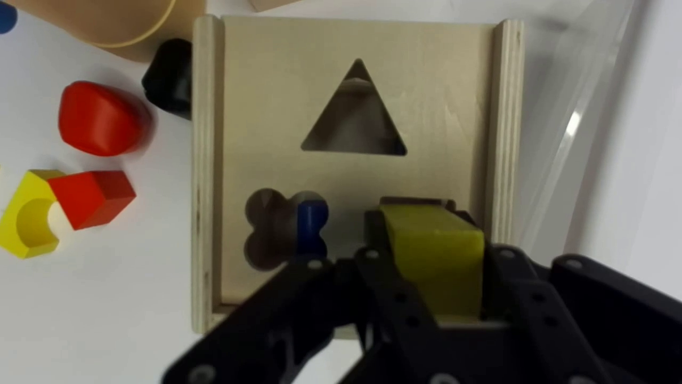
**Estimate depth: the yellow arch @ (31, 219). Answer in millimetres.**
298 mm

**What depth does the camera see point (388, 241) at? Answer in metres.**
0.14 m

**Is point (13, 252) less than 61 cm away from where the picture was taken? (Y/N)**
Y

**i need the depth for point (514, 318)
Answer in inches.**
4 in

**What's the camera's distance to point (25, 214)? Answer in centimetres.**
29 cm

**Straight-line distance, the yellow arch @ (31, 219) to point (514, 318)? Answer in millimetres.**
346 mm

